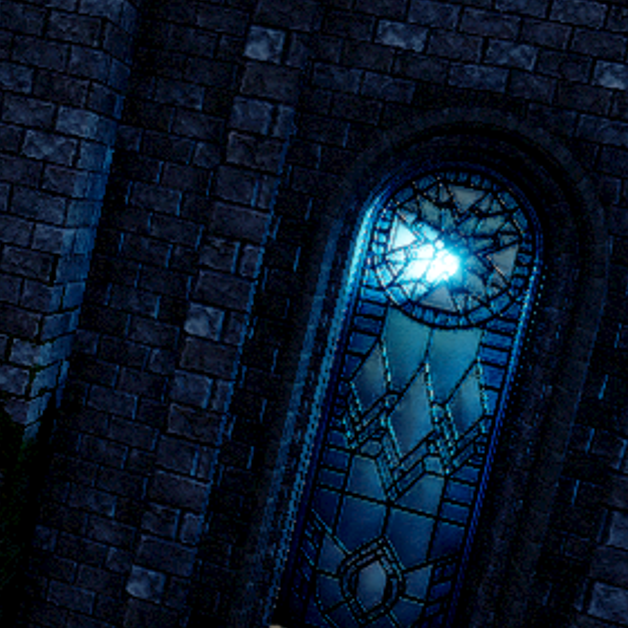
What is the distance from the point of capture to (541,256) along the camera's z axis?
5.14 metres

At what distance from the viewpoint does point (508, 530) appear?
16.3 feet

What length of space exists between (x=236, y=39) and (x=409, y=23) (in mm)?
1183

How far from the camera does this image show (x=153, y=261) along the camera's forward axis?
507cm

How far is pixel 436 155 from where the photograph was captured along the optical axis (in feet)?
16.5

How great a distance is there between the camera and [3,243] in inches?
183

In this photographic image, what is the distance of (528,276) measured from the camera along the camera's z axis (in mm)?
5164

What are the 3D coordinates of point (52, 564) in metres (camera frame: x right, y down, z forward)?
(-1.93, 1.82, 5.45)

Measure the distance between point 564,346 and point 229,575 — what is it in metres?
2.82

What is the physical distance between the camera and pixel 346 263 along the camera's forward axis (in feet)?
15.9

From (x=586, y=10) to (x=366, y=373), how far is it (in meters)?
2.90

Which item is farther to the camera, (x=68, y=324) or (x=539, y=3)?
(x=68, y=324)

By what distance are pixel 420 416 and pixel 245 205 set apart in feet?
6.60

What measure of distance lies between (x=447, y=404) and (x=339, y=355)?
86cm

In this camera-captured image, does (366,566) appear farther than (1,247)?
Yes

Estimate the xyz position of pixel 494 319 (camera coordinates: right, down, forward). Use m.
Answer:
(1.30, 0.02, 5.23)

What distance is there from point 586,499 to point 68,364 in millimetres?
3701

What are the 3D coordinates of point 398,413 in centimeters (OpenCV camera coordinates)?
(62, 72, 540)

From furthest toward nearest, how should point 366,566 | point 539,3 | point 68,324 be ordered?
point 366,566
point 68,324
point 539,3

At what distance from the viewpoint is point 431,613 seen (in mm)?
5568

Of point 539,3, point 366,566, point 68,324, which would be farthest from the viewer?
point 366,566

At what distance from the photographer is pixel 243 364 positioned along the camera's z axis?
509 centimetres
